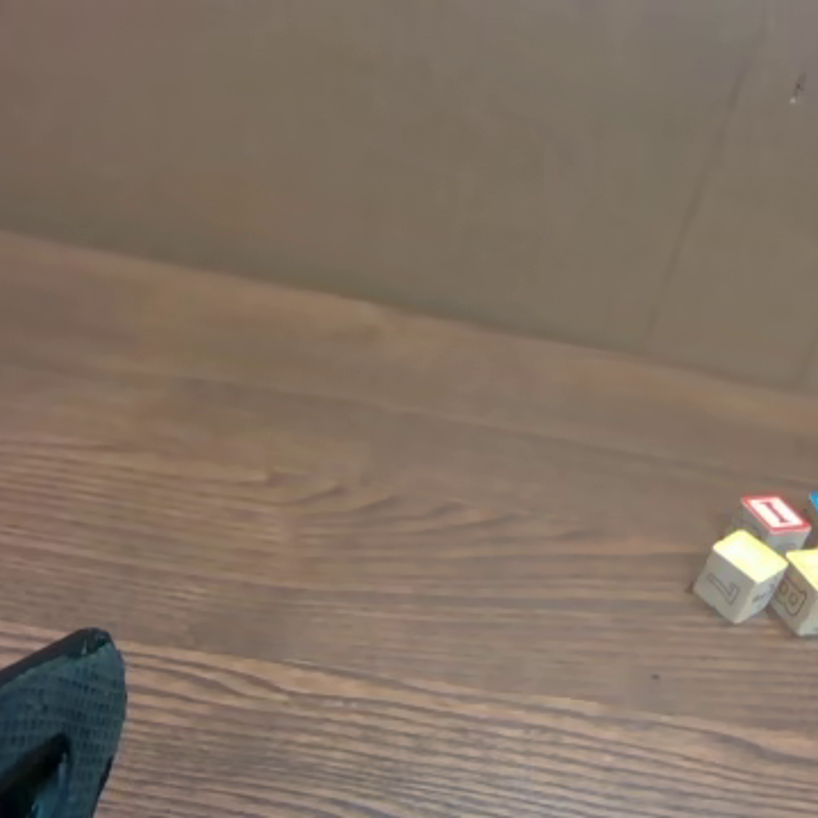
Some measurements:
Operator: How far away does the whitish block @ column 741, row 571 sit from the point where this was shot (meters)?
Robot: Its depth is about 0.359 m.
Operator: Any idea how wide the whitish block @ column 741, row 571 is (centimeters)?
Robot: Looks like 3.6 cm.
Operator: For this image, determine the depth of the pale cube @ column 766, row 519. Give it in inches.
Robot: About 15.7 in from the camera.
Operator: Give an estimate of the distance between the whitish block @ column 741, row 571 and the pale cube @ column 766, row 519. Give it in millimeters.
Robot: Somewhere around 51 mm.
